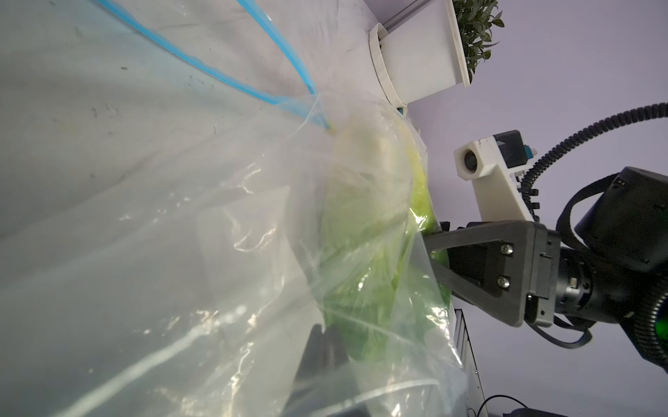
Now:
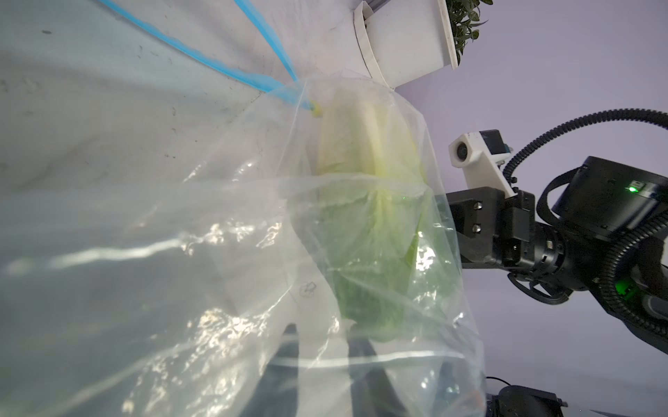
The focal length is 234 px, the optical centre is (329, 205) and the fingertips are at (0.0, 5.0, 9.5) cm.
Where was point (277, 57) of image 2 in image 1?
[300, 79]
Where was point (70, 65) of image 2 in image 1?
[139, 94]
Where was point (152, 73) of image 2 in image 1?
[198, 98]
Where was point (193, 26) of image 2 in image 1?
[230, 56]
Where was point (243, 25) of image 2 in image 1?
[271, 52]
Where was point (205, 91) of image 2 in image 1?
[239, 112]
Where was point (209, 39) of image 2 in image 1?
[243, 66]
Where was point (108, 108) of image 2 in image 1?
[166, 128]
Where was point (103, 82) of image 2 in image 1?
[163, 107]
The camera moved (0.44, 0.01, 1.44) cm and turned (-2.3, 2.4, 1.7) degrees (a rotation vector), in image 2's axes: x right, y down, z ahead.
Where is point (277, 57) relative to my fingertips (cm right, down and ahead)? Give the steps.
Same point in image 1: (300, 79)
Lens distortion: small, but non-square pixels can throw off triangulation
Depth ≈ 20.2 cm
Right of the camera ≈ -4.4 cm
Down from the camera ≈ -12.0 cm
From the fingertips = (right, down, depth) - fingertips = (-4.4, -12.0, 20.2) - (0.0, 5.0, 9.5) = (-4.4, -17.0, 10.7) cm
Would the fingertips close on that exact spot? no
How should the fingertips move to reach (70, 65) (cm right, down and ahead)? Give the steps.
Same point in image 1: (139, 94)
Lens distortion: small
Corrected for the turn = (139, 94) rotated by (2.3, -2.4, -1.7) degrees = (114, 84)
Disparity in x = 114 - 70 = 44 px
Pixels from centre = 114 - 329 = -215 px
Depth = (focal length · move right - pixels from centre · move ahead) / disparity = (234 · 0.44 - (-215) · 1.44) / 44 = (102.96 - (-309.6)) / 44 = 412.56 / 44 = 9.4 cm
Right of the camera ≈ -10.4 cm
Down from the camera ≈ -5.3 cm
From the fingertips = (right, down, depth) - fingertips = (-10.4, -5.3, 9.4) - (0.0, 5.0, 9.5) = (-10.4, -10.3, -0.1) cm
Would the fingertips close on that exact spot? no
